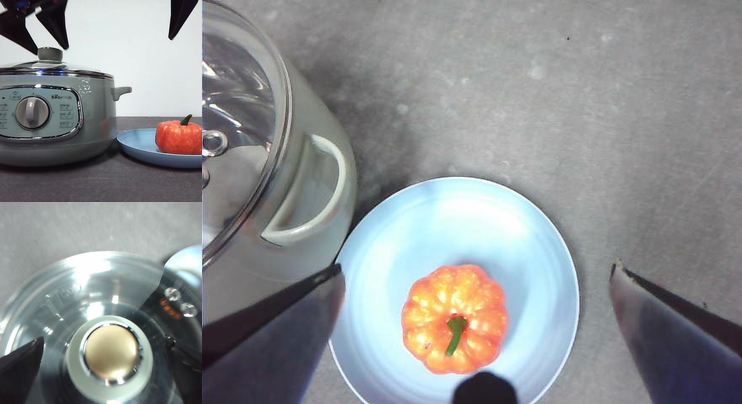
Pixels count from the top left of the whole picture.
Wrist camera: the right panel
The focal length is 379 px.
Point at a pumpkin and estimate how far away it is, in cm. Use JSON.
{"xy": [455, 317], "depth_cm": 26.4}
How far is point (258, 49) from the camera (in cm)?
26.1
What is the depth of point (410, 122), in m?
0.388
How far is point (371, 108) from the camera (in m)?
0.395
